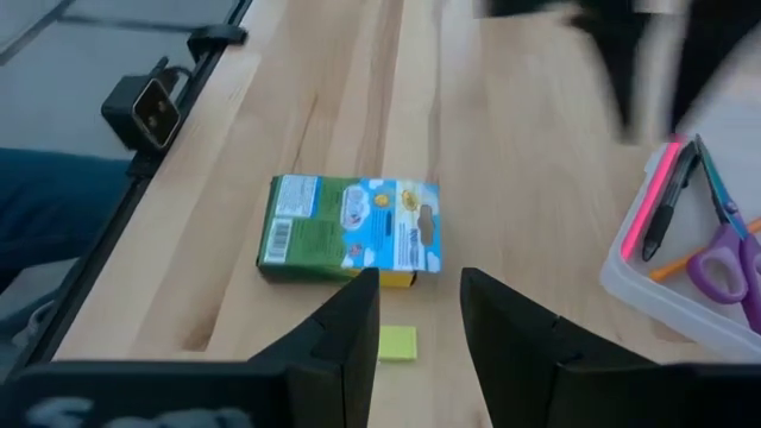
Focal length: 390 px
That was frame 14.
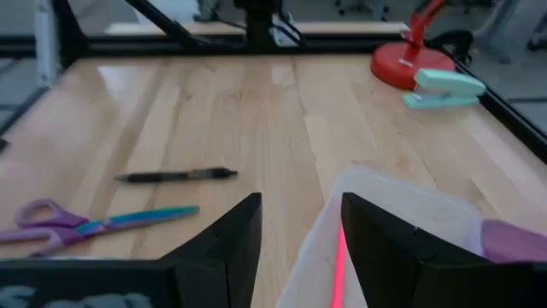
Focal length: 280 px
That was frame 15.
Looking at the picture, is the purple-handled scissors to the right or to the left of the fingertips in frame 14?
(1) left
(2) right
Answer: 2
